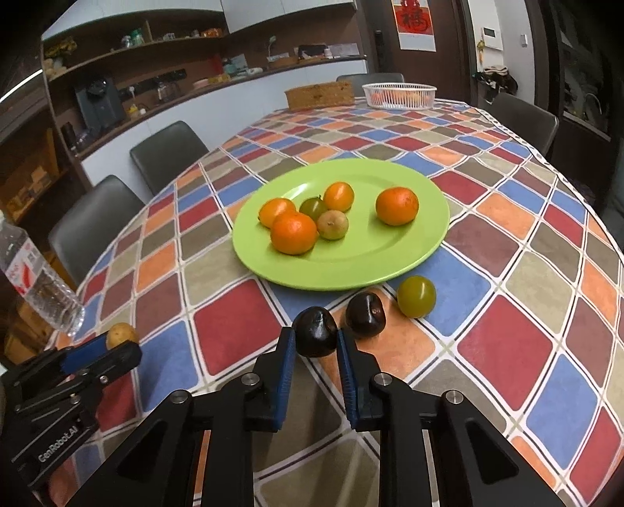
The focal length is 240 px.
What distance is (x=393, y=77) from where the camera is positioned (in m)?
0.89

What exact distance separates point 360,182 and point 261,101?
187.0 cm

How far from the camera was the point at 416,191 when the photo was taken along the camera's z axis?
0.23 meters

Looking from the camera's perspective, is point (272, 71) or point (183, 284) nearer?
point (183, 284)

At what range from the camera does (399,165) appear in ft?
0.88

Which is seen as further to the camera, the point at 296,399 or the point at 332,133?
the point at 332,133

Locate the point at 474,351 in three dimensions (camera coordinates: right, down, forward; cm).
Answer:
(10.5, 5.5, 12.7)

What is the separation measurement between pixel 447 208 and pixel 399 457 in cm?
21.1

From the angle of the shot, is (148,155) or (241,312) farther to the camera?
(148,155)

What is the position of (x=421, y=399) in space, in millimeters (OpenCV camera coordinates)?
(35, 43, 66)

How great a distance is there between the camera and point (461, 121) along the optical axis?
476 mm

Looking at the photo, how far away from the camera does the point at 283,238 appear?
0.629 ft

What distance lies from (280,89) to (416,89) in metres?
1.48

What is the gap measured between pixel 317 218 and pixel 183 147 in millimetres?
1059

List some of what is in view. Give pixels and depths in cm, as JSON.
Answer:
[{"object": "green fruit", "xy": [415, 296], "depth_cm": 14.5}, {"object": "dark plum", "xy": [314, 337], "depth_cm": 11.5}]

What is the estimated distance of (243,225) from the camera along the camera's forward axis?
9.49 inches

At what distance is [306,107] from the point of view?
2.510ft

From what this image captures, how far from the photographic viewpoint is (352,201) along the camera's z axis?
23.9 cm
